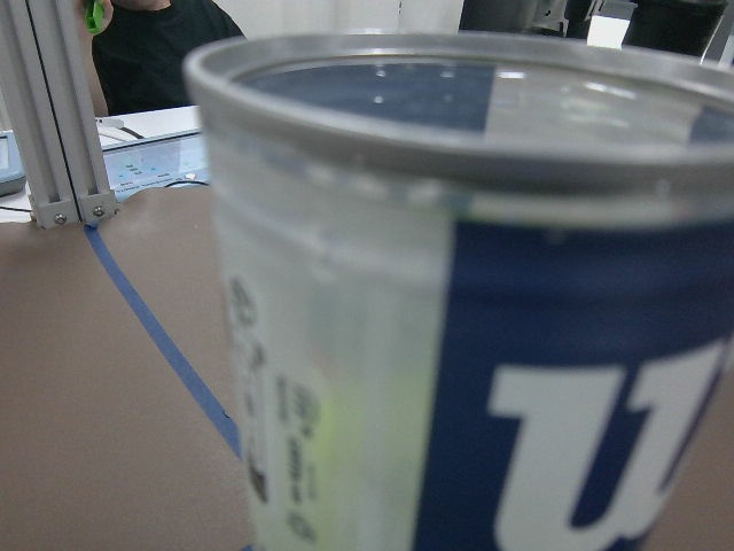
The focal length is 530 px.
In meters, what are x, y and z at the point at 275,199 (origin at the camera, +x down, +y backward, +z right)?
(-0.018, -0.120, -0.021)

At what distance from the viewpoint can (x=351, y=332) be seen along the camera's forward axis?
0.380 feet

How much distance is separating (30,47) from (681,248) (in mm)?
476

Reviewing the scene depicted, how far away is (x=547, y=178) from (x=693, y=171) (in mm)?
35

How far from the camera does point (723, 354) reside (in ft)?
0.51

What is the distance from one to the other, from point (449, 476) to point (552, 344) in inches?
1.52

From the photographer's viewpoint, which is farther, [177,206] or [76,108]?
[177,206]

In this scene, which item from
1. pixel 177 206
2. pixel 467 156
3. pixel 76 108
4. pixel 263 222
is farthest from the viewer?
pixel 177 206

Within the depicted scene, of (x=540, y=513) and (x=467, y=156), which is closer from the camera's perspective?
(x=467, y=156)

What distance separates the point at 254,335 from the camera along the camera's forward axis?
0.14 meters

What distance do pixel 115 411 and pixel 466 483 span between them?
0.826 ft

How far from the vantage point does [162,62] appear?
1.29 m

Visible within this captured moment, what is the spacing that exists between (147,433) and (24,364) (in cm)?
10.8

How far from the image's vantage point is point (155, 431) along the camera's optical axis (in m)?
0.30

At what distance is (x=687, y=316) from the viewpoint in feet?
0.42

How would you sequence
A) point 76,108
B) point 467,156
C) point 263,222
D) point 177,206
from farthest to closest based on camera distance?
point 177,206 → point 76,108 → point 263,222 → point 467,156

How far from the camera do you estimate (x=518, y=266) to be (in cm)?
10.7

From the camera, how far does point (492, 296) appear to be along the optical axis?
10.8cm

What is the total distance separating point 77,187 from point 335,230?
0.45m

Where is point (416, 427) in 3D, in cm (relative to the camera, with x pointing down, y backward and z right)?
(3.4, -12.1, 1.1)

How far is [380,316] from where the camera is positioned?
11.2 centimetres

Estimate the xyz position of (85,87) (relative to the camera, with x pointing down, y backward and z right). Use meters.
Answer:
(-0.160, -0.446, -0.237)

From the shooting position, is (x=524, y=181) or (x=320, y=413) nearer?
(x=524, y=181)
